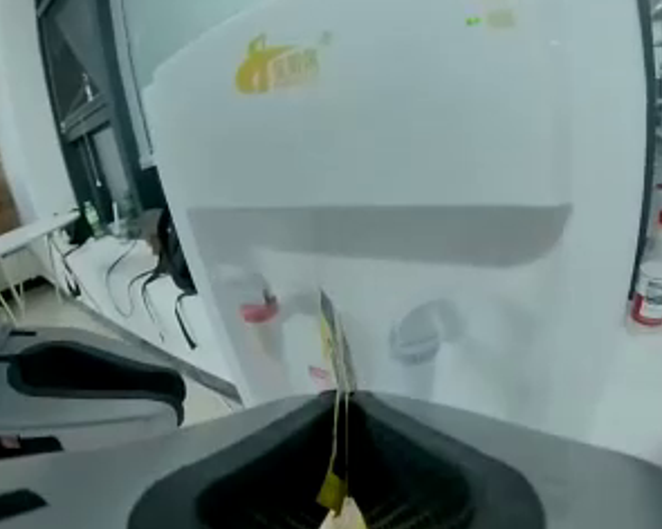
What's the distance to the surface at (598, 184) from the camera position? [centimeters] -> Roughly 10.4 centimeters from the viewpoint.
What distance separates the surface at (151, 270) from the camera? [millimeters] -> The depth is 1305 millimeters.
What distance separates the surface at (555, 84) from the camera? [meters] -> 0.093 meters or so.
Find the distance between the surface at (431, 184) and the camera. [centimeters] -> Approximately 13.5 centimeters.
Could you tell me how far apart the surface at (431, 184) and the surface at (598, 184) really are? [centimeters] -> Approximately 6.6 centimeters.
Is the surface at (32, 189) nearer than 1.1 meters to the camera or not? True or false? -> False
